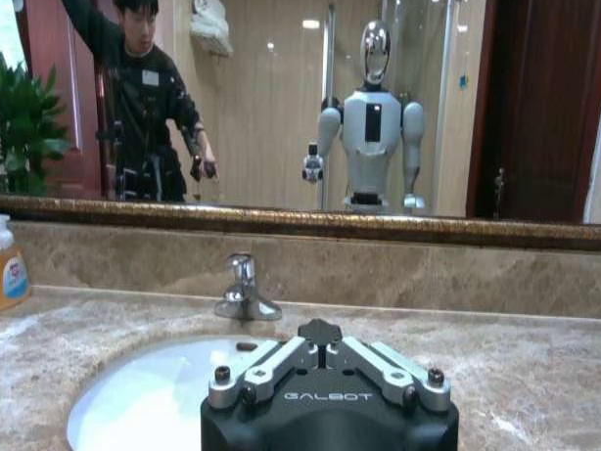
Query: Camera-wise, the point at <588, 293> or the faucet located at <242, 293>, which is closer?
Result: The faucet located at <242, 293> is closer to the camera.
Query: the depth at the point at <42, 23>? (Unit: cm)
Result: Roughly 125.7 cm.
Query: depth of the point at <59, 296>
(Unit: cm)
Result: The depth is 67.7 cm.
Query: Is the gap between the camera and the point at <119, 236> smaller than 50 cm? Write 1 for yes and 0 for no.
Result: 0
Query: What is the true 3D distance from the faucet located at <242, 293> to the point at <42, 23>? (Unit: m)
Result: Roughly 1.271 m in a straight line.
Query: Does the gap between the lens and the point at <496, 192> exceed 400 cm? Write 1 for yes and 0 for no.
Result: 0
